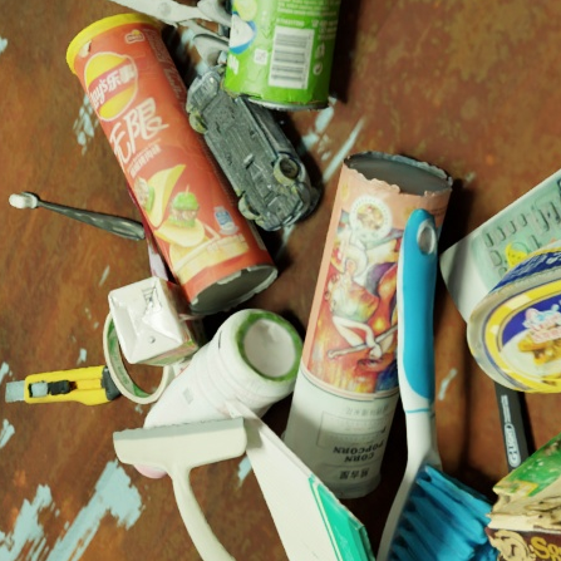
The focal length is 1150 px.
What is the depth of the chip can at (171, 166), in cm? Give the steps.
Edge pixels: (104, 19), (238, 306)
Real size across the view ~ 22.7 cm
Size in the image = sqrt((238 - 104)**2 + (306 - 19)**2) = 317 px
Depth = focal length * real size / size in the image = 1150 * 22.7 / 317 = 82.4 cm
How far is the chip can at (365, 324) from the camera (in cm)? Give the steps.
Edge pixels: (402, 155), (321, 482)
Real size across the view ~ 21.4 cm
Size in the image = sqrt((402 - 321)**2 + (482 - 155)**2) = 337 px
Depth = focal length * real size / size in the image = 1150 * 21.4 / 337 = 73.0 cm
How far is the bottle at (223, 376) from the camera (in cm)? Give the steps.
Edge pixels: (261, 309), (154, 427)
Real size across the view ~ 11.9 cm
Size in the image = sqrt((261 - 154)**2 + (427 - 309)**2) = 159 px
Depth = focal length * real size / size in the image = 1150 * 11.9 / 159 = 86.1 cm
